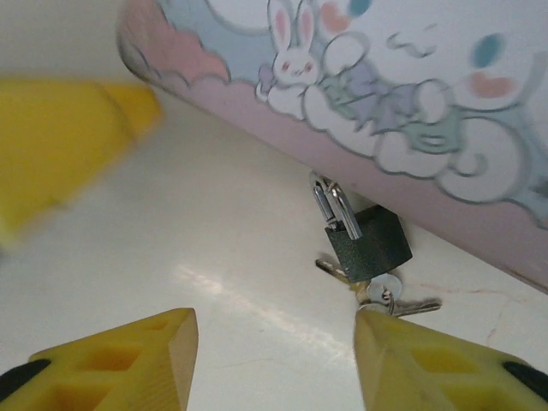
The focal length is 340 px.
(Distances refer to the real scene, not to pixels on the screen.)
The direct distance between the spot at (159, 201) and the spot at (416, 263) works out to 14.5 centimetres.
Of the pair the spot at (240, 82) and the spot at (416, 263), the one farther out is the spot at (416, 263).
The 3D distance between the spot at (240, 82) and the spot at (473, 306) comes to 14.3 centimetres.
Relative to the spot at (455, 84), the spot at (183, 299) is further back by 11.5 centimetres.
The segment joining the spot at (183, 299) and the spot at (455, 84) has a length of 17.5 centimetres.
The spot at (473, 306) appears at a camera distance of 15.4 centimetres.
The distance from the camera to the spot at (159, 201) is 19.9 centimetres.
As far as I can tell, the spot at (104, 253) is 21.4 centimetres from the camera.
